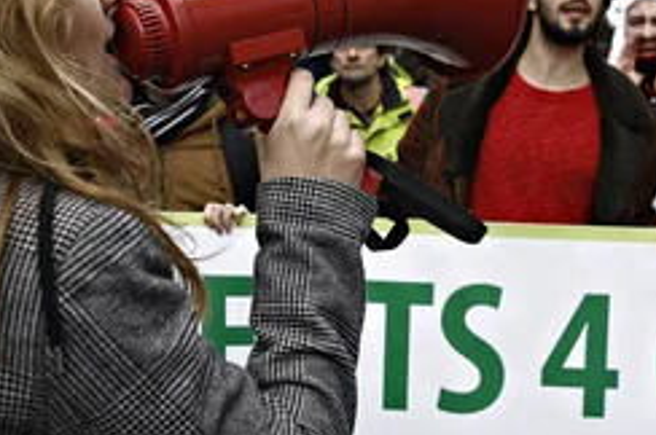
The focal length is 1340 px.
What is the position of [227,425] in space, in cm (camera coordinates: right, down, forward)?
(-8, 16, 107)

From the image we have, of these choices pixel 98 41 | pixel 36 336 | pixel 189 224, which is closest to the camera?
pixel 36 336

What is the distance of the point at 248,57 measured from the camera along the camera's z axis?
1330 millimetres

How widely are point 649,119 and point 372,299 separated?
36.3 inches

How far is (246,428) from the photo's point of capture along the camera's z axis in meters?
1.08

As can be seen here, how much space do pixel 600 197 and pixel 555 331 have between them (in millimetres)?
512

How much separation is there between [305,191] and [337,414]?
198 mm

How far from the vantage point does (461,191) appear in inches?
125

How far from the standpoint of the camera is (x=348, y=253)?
3.97ft

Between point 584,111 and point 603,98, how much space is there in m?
0.06

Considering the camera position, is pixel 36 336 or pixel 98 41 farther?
pixel 98 41

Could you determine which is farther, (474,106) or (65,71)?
(474,106)

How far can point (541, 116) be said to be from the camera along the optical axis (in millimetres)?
3215

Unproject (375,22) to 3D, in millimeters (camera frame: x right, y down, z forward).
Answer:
(53, -218, 1491)

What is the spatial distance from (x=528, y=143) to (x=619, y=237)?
533mm

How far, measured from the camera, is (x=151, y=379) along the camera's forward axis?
3.40 ft

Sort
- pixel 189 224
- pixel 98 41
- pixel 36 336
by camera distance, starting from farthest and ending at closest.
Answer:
pixel 189 224 > pixel 98 41 > pixel 36 336

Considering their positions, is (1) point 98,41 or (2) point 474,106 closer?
(1) point 98,41

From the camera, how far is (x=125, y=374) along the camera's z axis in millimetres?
1028

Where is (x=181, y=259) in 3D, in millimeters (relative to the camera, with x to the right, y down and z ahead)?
(-119, 33, 1111)

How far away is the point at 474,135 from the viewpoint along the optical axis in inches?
126

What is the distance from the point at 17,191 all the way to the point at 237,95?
348 millimetres

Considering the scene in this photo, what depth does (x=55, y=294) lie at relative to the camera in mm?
1017
